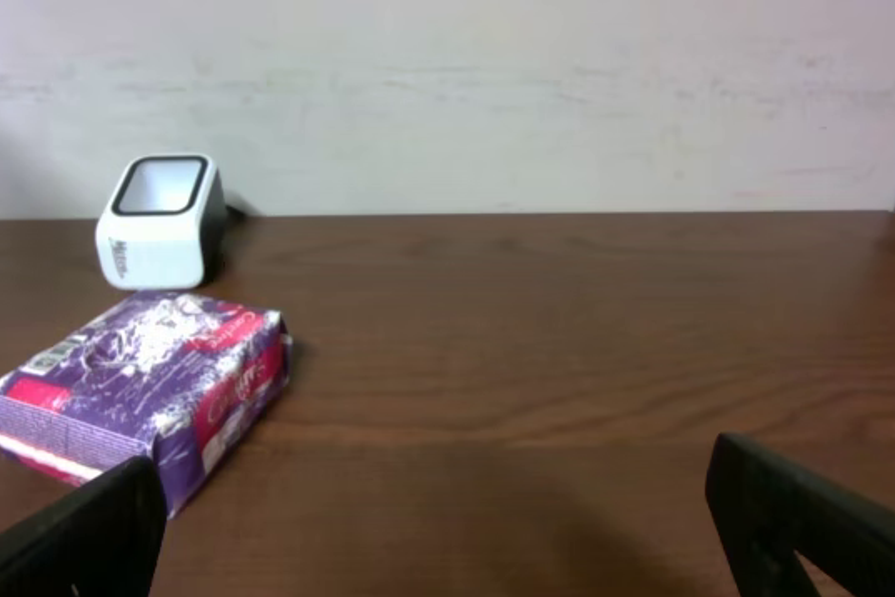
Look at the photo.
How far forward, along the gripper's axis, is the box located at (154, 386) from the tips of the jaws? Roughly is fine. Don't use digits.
one hundred sixty-one millimetres
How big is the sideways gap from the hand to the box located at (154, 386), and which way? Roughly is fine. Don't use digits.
left: one hundred thirty-nine millimetres
